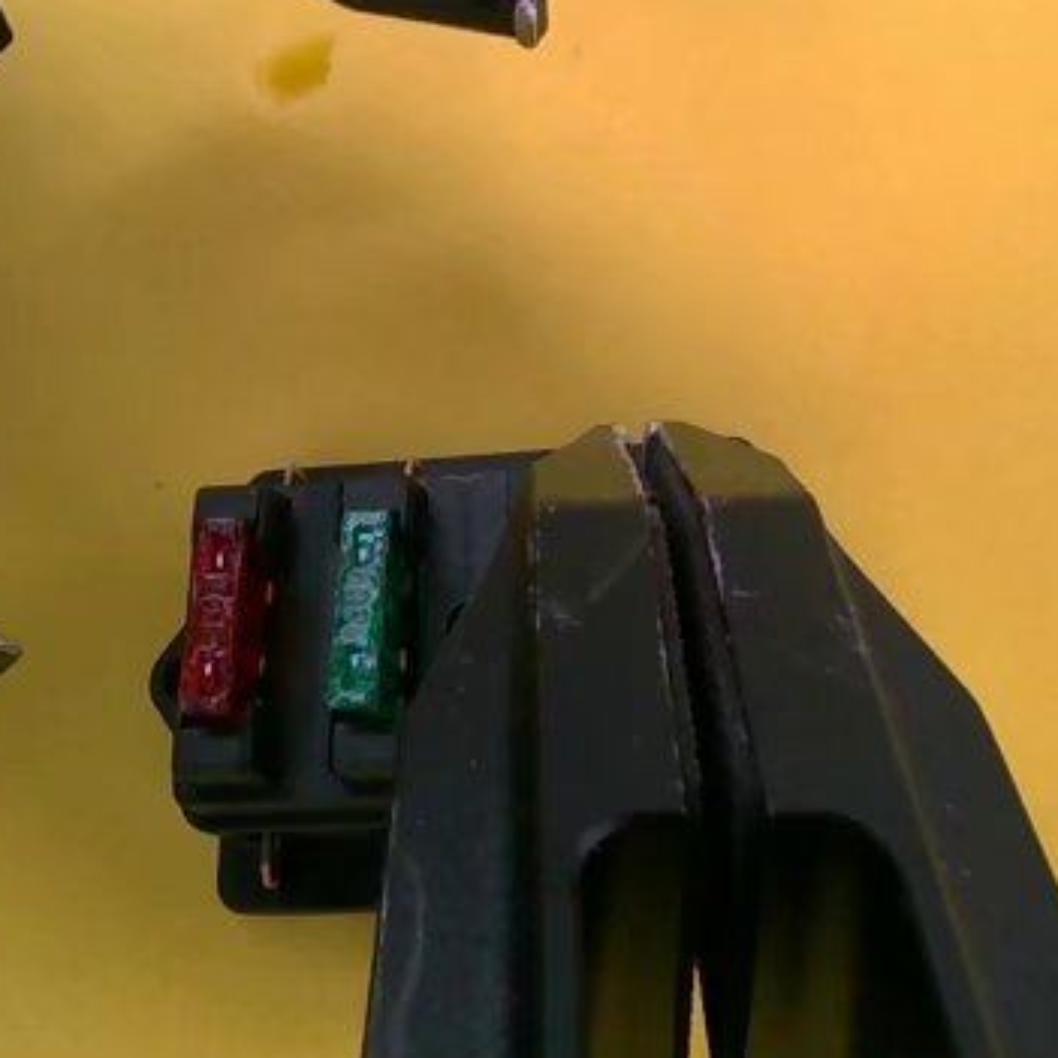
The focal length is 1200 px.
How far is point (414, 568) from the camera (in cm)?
12.7
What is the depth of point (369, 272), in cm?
15.8
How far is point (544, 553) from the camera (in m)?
0.073
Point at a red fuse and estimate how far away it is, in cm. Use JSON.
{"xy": [224, 652], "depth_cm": 11.9}
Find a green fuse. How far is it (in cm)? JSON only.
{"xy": [366, 643], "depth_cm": 11.9}
